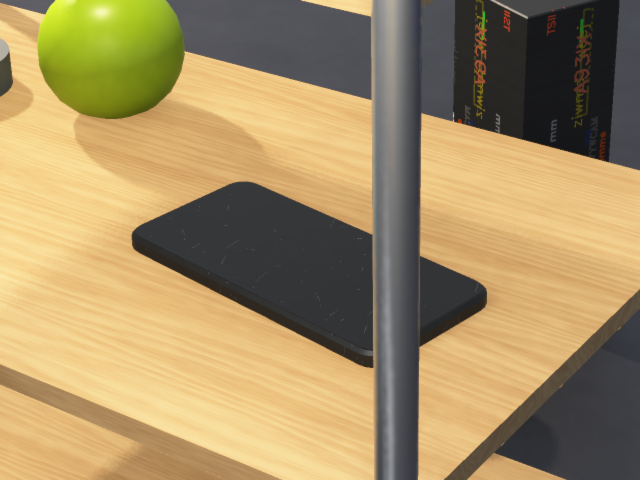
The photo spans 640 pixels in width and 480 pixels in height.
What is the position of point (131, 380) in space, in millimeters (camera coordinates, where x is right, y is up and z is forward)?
(-73, -55, 669)

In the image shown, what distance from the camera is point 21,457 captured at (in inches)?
37.61

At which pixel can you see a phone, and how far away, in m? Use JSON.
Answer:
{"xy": [296, 267], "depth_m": 0.728}

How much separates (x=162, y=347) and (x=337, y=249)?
0.313 feet

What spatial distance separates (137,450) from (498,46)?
0.322 meters

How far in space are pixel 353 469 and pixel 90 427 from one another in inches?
15.41

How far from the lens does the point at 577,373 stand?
3.400ft

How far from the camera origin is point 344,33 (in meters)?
1.521

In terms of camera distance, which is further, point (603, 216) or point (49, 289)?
point (603, 216)

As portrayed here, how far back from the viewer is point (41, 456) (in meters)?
0.956

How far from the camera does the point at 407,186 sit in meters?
0.517

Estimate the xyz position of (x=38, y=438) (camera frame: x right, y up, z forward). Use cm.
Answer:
(-15.9, -11.2, 97.1)

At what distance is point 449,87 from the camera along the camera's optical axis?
4.635ft

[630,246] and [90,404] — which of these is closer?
[90,404]

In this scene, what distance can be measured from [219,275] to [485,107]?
38.2cm

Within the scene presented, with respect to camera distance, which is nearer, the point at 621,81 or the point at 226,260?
the point at 226,260

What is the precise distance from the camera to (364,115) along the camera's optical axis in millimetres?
881

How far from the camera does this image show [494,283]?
0.729m
